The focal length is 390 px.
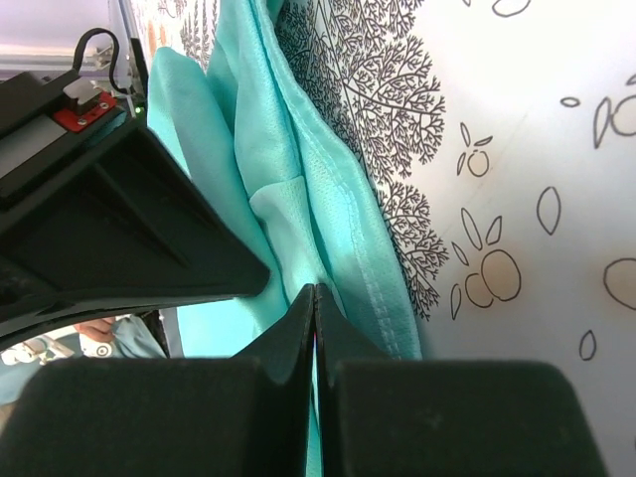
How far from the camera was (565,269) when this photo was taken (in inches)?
2.81

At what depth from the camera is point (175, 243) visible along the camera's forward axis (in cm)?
14.1

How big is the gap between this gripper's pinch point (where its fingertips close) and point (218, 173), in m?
0.068

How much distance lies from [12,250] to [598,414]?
0.145 metres

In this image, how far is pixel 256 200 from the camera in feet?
0.523

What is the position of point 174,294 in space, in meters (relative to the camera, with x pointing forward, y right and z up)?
(0.135, -0.050, -0.018)

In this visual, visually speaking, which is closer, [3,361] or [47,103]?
[47,103]

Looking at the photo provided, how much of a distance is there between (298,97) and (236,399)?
0.371 ft

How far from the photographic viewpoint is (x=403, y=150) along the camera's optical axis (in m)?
0.102

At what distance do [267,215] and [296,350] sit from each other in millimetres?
83

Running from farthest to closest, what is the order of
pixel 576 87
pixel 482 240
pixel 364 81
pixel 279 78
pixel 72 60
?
pixel 72 60, pixel 279 78, pixel 364 81, pixel 482 240, pixel 576 87

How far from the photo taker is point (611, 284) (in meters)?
0.065

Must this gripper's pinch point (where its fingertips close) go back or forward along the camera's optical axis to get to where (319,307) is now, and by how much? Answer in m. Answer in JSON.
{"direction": "back", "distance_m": 0.033}

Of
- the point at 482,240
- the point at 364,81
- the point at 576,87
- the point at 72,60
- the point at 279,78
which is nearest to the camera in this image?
the point at 576,87

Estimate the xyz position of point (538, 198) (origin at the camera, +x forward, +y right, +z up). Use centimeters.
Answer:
(7.3, 4.2, 0.8)

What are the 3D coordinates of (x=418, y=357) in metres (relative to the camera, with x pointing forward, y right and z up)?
(0.110, 0.028, -0.032)

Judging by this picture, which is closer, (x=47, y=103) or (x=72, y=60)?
(x=47, y=103)

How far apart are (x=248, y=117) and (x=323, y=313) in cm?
8.4

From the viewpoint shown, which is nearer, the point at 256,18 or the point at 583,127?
the point at 583,127

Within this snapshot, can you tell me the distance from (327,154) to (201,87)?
0.281ft

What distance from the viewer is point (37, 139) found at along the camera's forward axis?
11.1cm

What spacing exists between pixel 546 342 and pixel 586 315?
0.42 inches

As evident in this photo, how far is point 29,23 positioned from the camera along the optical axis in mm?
633

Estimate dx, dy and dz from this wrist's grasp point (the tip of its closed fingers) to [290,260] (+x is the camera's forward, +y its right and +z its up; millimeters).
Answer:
(5, -10, 12)

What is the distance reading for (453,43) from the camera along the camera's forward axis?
83 mm

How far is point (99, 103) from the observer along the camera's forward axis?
12.5cm

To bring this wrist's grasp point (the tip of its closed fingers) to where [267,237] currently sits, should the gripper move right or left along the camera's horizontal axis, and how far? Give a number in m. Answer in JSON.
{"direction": "left", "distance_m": 0.020}
